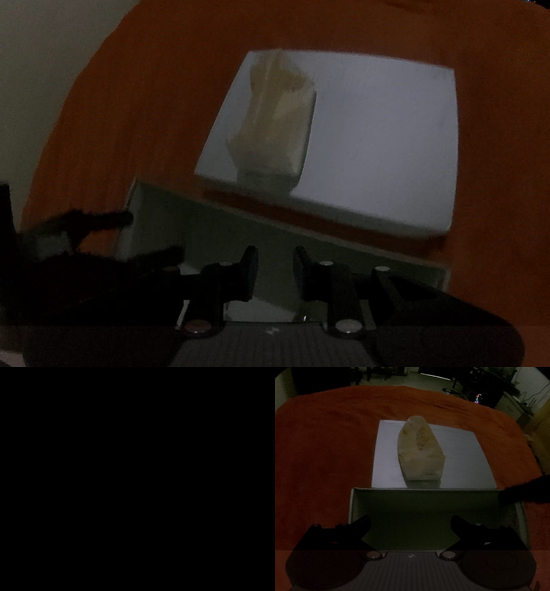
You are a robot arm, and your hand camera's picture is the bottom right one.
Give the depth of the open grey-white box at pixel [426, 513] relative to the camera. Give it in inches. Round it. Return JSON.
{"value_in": 10}
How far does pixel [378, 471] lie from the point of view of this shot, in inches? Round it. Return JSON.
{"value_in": 11}
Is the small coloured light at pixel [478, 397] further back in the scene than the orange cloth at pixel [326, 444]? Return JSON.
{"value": true}
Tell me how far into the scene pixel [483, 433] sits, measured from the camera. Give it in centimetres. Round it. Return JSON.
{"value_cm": 49}
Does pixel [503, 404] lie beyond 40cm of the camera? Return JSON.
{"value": true}
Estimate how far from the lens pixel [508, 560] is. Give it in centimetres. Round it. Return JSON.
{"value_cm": 4}
